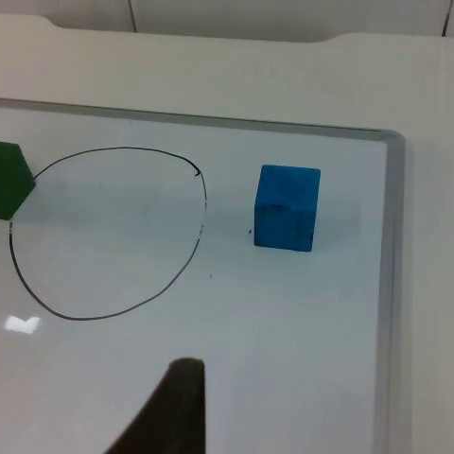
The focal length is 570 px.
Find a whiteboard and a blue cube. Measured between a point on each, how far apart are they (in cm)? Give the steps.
Whiteboard: at (288, 328), depth ≈ 43.0 cm
Blue cube: at (288, 189), depth ≈ 45.2 cm
Offset across the image ≈ 10.6 cm
Depth offset = 45.2 - 43.0 = 2.2 cm
Straight-line distance = √(offset across the image² + depth offset²) = √(10.6² + 2.2²) = 10.8 cm
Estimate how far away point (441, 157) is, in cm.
54.9
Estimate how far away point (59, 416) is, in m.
0.396
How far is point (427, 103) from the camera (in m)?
0.606
